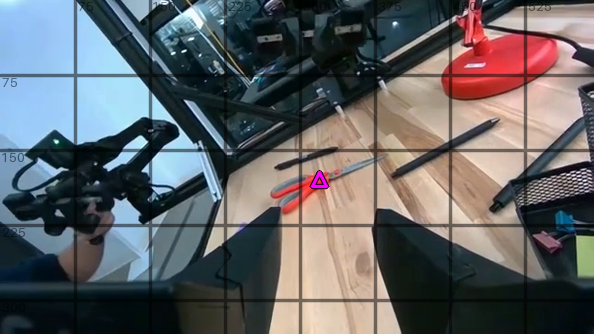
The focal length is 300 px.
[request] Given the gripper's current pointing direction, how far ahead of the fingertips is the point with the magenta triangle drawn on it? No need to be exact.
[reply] 34 centimetres
